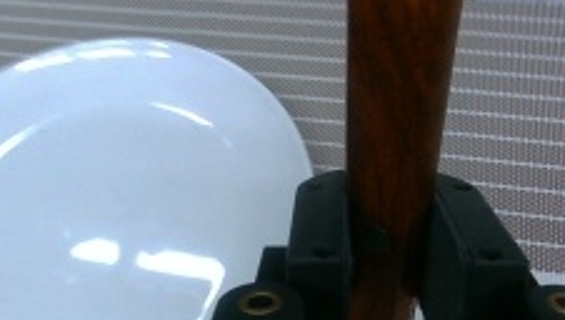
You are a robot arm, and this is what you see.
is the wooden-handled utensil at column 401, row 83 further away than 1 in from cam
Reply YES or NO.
YES
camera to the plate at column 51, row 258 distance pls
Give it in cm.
24.0 cm
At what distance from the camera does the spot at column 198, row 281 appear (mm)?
225 mm
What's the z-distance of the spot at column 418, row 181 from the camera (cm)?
8.7 cm
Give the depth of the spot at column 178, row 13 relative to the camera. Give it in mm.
312 mm
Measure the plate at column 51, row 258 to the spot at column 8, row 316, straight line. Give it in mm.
28 mm
